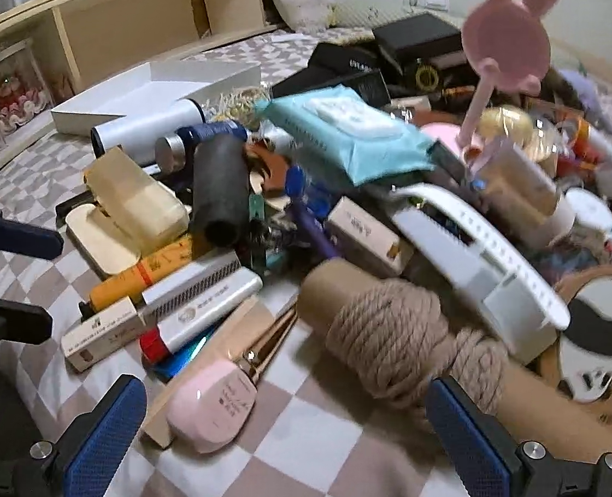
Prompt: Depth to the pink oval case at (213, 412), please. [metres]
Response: 0.132 m.

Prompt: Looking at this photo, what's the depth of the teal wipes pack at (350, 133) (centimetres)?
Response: 23.0 cm.

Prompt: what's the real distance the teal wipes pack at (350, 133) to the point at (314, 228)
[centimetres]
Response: 7.8 cm.

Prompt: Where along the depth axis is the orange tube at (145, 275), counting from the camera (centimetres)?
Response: 20.3 cm.

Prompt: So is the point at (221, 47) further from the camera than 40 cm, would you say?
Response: Yes.

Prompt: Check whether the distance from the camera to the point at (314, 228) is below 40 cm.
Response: Yes.

